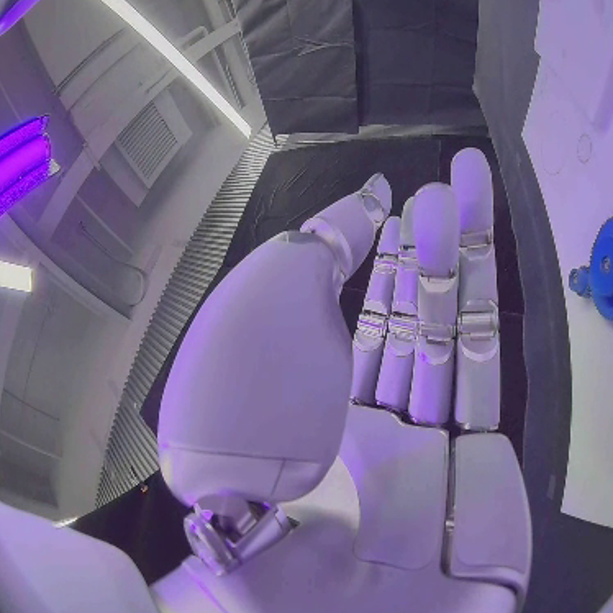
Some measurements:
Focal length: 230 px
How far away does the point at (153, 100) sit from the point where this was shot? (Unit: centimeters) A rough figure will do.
124 centimeters
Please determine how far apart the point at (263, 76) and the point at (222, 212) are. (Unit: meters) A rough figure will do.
0.71 meters
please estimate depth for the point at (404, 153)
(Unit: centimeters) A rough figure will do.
91 centimeters
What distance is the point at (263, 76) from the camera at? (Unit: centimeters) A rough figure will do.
98 centimeters
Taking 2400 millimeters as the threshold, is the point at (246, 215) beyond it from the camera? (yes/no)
no
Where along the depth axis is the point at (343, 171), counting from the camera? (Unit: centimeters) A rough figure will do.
102 centimeters
